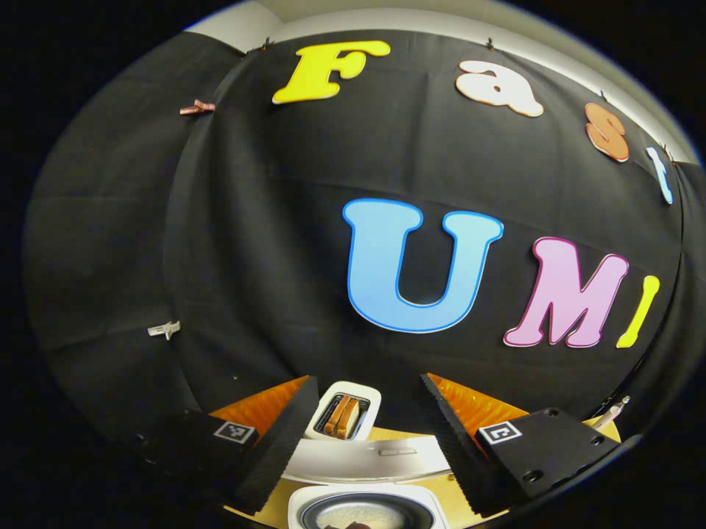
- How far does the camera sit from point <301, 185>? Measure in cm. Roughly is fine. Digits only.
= 47
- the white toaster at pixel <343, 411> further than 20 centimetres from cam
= Yes.
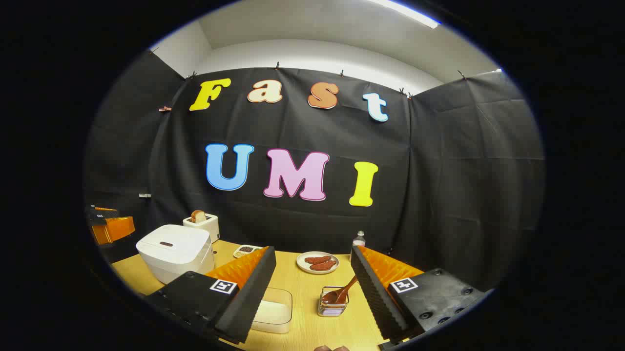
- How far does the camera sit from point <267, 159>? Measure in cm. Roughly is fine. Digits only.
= 88
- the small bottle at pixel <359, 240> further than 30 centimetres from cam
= Yes.
